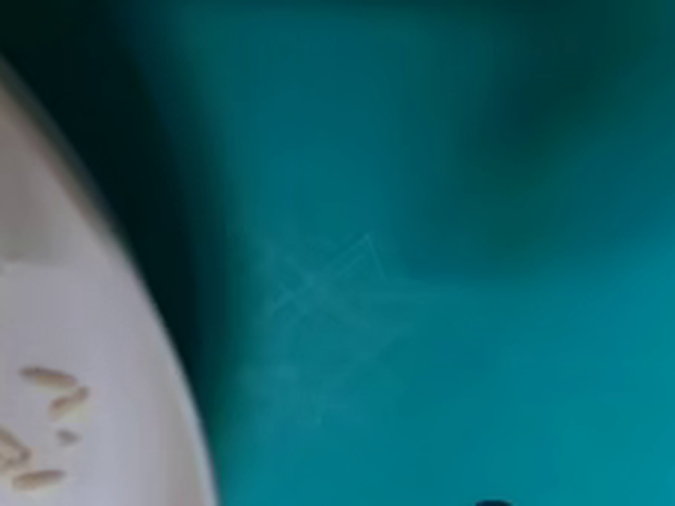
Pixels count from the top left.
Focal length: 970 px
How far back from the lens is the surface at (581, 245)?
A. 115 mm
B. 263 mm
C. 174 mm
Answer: A
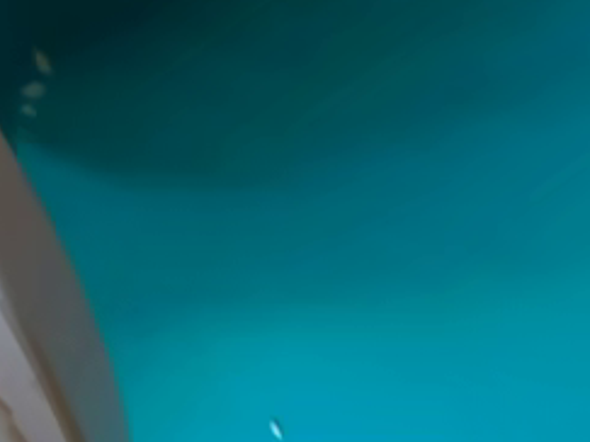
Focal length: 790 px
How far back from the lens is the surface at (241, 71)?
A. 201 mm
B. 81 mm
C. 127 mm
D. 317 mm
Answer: A
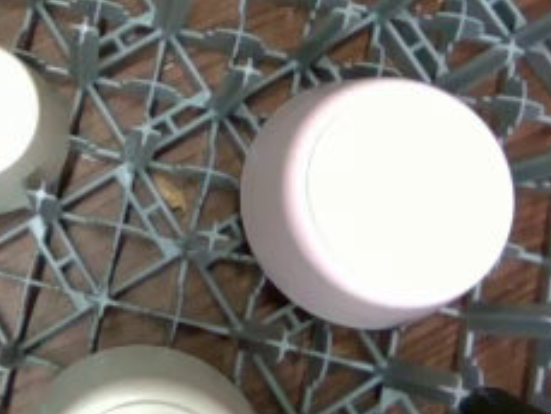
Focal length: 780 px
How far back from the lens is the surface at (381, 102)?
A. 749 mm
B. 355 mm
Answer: B
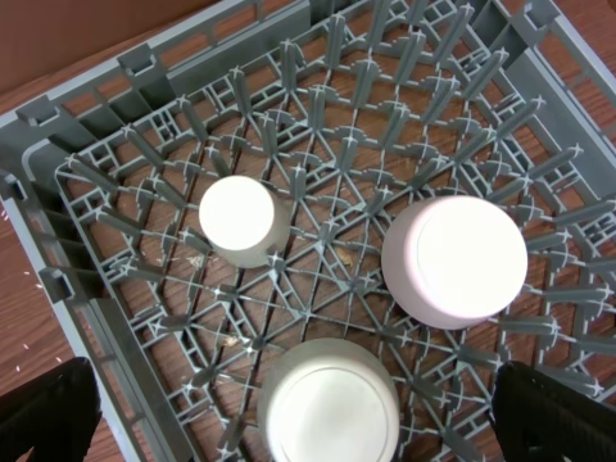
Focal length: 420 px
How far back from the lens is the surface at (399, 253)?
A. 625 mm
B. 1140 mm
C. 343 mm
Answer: C
